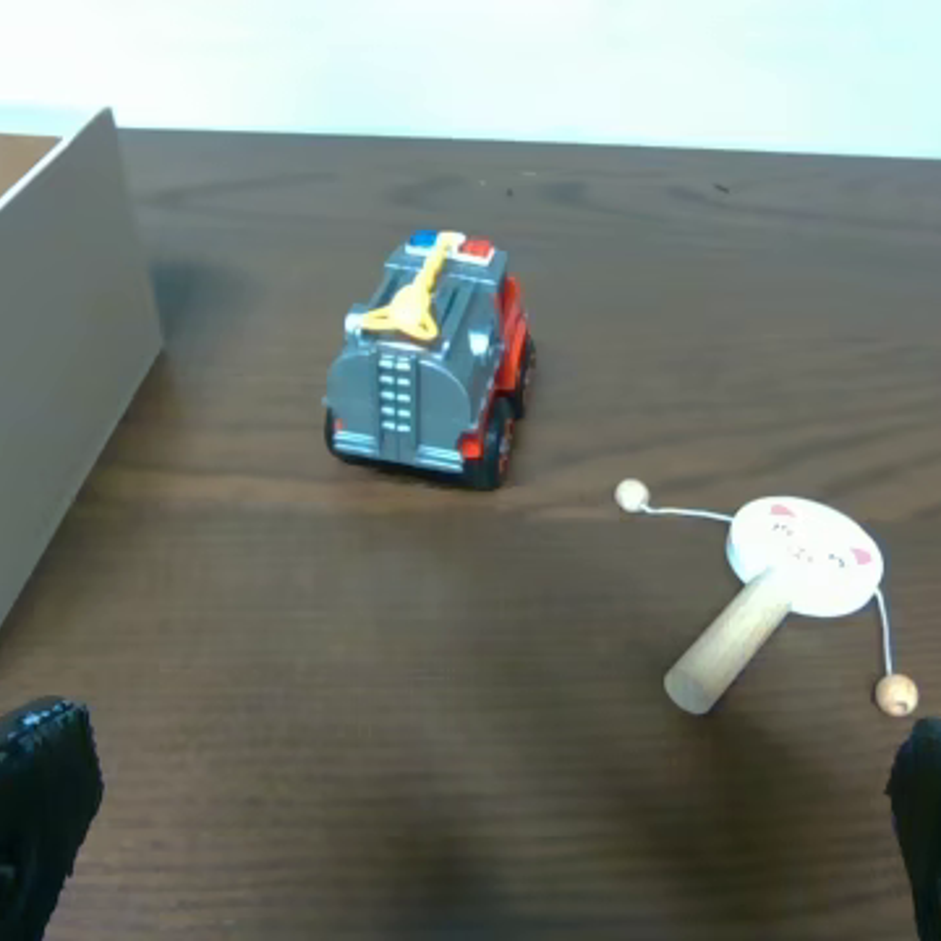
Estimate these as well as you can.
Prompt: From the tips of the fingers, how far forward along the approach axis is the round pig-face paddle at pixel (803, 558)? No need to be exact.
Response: The round pig-face paddle at pixel (803, 558) is 16 centimetres ahead.

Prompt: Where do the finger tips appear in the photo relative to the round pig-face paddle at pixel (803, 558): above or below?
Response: The finger tips appear below the round pig-face paddle at pixel (803, 558) in the photo.

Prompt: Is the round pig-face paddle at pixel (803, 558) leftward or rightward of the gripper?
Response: Right, that's it.

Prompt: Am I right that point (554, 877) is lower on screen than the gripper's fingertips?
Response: Yes.

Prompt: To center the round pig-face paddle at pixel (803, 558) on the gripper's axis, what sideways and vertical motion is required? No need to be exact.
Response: To center the round pig-face paddle at pixel (803, 558) on the tool axis, the gripper moves 10 centimetres right and 7 centimetres down.

